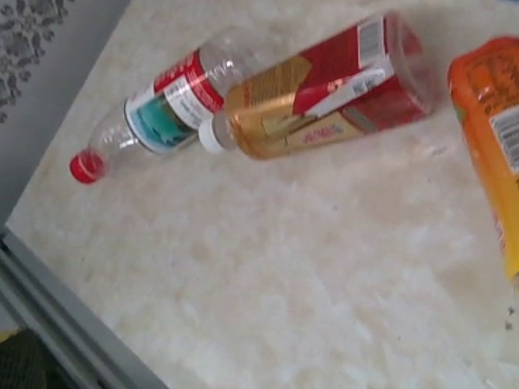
<question>To list the red-and-green-label bottle @ [164, 116] ahead of the red-and-gold-label bottle @ [325, 95] when naming things across the image from one edge to the other, which edge, left or right, do you begin at? Answer in JSON.</question>
<answer>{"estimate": "left"}</answer>
<question>If a detector's box for the red-and-green-label bottle @ [164, 116] landed squarely on the red-and-gold-label bottle @ [325, 95], is the box displaced to the right or left of where it belongs? Answer in JSON.</question>
<answer>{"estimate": "right"}</answer>
